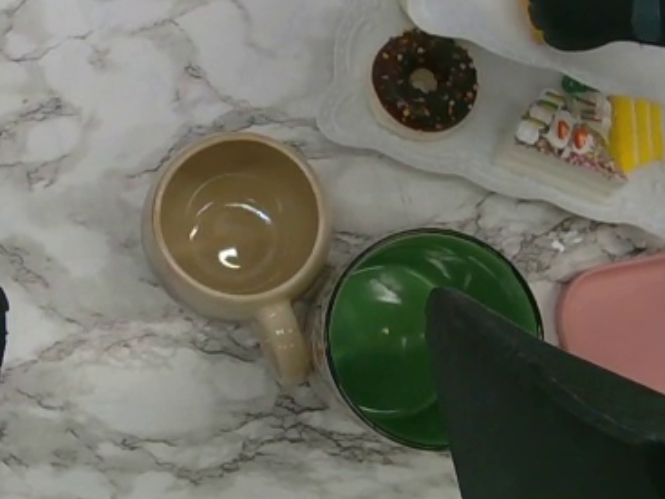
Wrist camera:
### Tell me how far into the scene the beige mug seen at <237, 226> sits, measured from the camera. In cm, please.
42.3 centimetres

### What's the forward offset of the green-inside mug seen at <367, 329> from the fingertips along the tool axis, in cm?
12.5 centimetres

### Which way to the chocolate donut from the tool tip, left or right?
Right

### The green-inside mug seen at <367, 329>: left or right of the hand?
Right

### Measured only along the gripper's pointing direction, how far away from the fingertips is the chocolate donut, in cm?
26.9 centimetres

